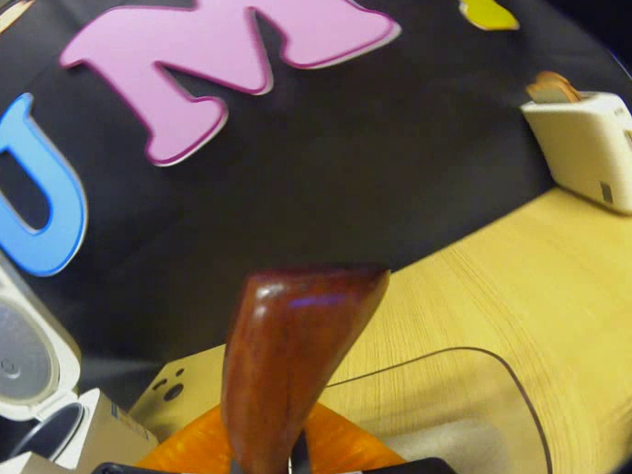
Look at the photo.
How far does the camera sit from pixel (390, 397) in centimetres? Return JSON.
=> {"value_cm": 26.6}
What depth does the camera see pixel (325, 290) at in centimetres? Return JSON.
=> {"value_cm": 6.2}
Does the camera see pixel (260, 110) from a shorter distance than pixel (242, 258)? Return JSON.
=> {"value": true}
